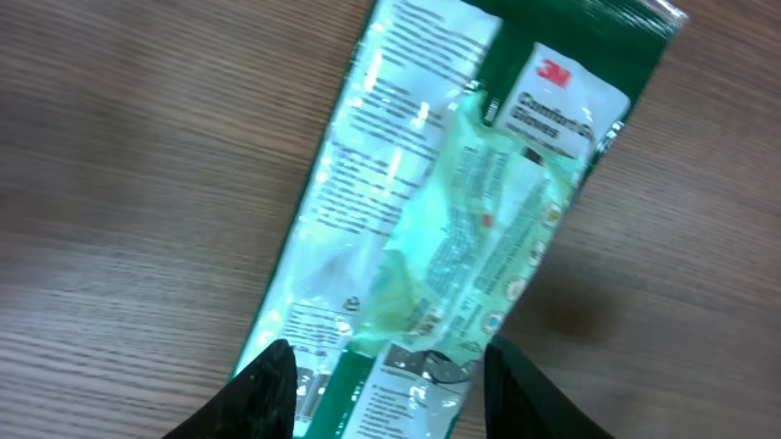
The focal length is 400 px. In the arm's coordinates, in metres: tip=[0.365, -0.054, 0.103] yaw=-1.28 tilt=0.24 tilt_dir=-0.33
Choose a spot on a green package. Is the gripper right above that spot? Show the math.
Green package: pixel (494, 84)
Going straight down, the gripper lands at: (360, 235)
Gap right in the image ≈ 0.062 m
Gap up in the image ≈ 0.071 m
Image right, in the arm's axes = (cos(yaw), sin(yaw)) = (cos(-1.28), sin(-1.28)) = (0.287, -0.958)
Image up, in the arm's axes = (-sin(yaw), cos(yaw)) = (0.958, 0.287)
Move = gap right · image right + gap up · image up = 0.062 · (0.287, -0.958) + 0.071 · (0.958, 0.287) = (0.086, -0.039) m
New position = tip + move = (0.365, -0.054) + (0.086, -0.039) = (0.451, -0.093) m
Length of the move = √(0.086² + (-0.039)²) = 0.094 m
Lined up (within 0.02 m)? 0.094 ≥ 0.02, so no
